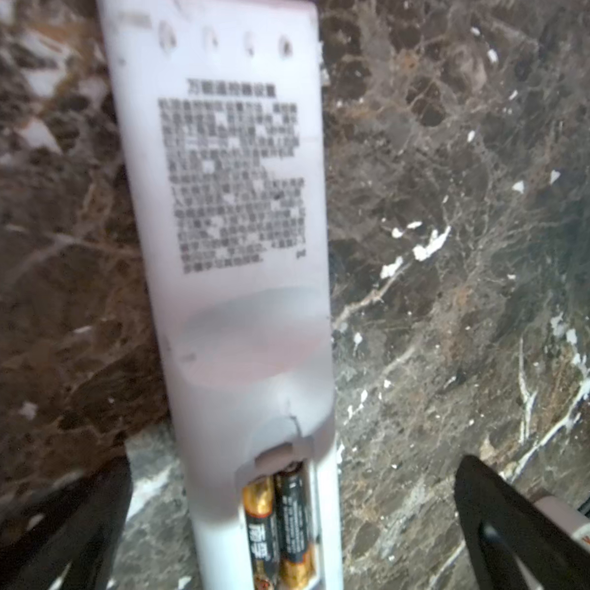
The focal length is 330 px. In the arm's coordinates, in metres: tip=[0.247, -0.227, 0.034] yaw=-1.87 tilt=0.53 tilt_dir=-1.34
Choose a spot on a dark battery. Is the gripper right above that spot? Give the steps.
Dark battery: pixel (258, 492)
Going straight down, the gripper lands at: (279, 464)
Offset right in the image ≈ -0.007 m
Offset up in the image ≈ -0.007 m
Image right, in the arm's axes = (cos(yaw), sin(yaw)) = (cos(-1.87), sin(-1.87)) = (-0.295, -0.956)
Image up, in the arm's axes = (-sin(yaw), cos(yaw)) = (0.956, -0.295)
Move = offset right × image right + offset up × image up = -0.007 × (-0.295, -0.956) + (-0.007) × (0.956, -0.295) = (-0.005, 0.009) m
Goal = tip + move = (0.247, -0.227) + (-0.005, 0.009) = (0.242, -0.218) m
Length of the move = √((-0.005)² + 0.009²) = 0.010 m
Lined up (within 0.02 m)? 0.010 < 0.02, so yes
